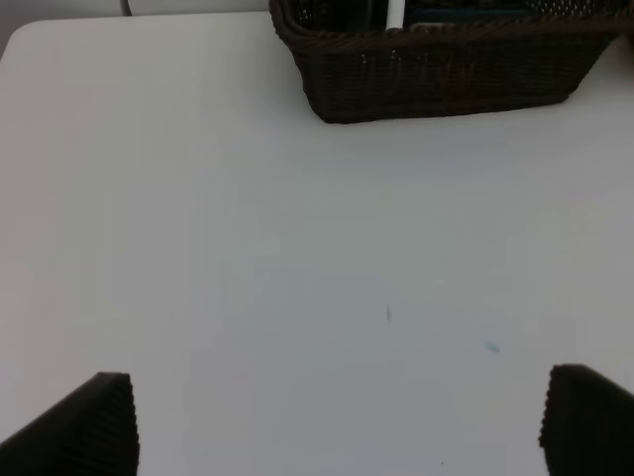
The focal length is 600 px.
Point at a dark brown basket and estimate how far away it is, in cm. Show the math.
Location: (446, 69)
Edge pixels: (295, 61), (594, 61)
Size in the image = 594 - 295 = 299 px
Real size ≈ 24.2 cm
Distance from the camera = focal length · real size / size in the image = 600 · 24.2 / 299 = 48.6 cm
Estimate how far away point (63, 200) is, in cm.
48.1
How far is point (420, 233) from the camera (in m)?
0.460
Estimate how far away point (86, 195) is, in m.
0.484
